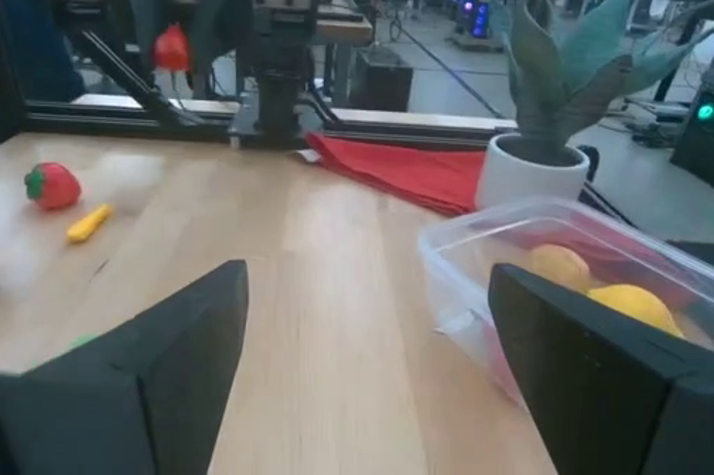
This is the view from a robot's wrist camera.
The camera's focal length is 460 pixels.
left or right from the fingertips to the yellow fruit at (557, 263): right
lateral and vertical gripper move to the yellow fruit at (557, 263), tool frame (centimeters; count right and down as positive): (17, 10)
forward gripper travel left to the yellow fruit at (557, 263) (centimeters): 22
